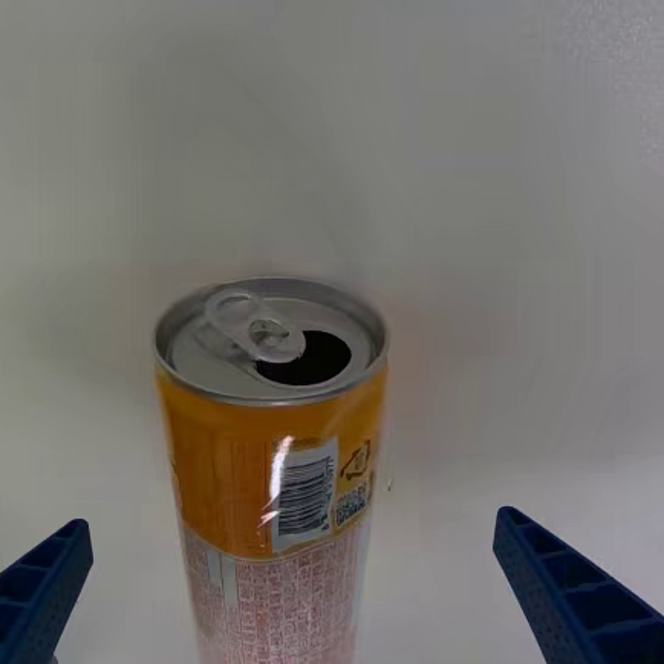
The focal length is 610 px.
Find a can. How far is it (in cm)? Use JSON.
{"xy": [273, 423], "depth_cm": 11.6}
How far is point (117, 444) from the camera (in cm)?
21.7
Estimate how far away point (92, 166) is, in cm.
15.8
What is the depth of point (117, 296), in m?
0.179
